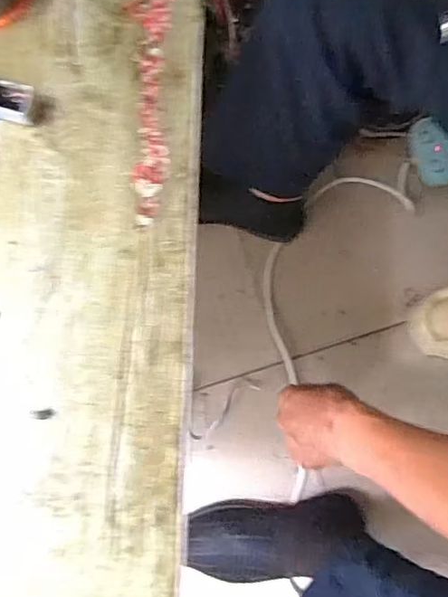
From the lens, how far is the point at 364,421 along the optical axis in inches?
17.82

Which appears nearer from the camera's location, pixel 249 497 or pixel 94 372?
pixel 94 372

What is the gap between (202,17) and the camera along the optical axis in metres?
0.347

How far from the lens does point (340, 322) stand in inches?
31.49

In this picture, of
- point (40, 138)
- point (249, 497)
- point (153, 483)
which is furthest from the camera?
point (249, 497)

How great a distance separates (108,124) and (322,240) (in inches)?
21.52

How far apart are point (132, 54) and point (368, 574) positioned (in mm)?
510

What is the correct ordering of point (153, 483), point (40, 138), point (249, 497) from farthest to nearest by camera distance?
point (249, 497) → point (40, 138) → point (153, 483)

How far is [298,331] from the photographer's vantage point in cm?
79.0

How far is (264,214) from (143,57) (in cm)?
48.7

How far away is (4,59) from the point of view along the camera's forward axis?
339mm

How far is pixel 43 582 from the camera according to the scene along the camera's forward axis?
11.30 inches

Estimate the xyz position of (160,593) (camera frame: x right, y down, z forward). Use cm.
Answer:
(-3.5, 16.3, 28.8)

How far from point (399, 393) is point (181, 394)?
551 millimetres

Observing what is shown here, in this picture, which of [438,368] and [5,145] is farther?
[438,368]

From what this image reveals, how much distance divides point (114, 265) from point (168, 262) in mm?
34

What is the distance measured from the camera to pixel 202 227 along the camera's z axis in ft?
2.629

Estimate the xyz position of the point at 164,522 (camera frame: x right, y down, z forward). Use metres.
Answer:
(-0.034, 0.126, 0.293)

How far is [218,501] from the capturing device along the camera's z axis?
73.5 centimetres

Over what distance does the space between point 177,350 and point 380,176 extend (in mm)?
652

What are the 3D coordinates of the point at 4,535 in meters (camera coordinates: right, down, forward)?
(-0.124, 0.134, 0.292)

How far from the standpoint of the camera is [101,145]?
1.083 feet
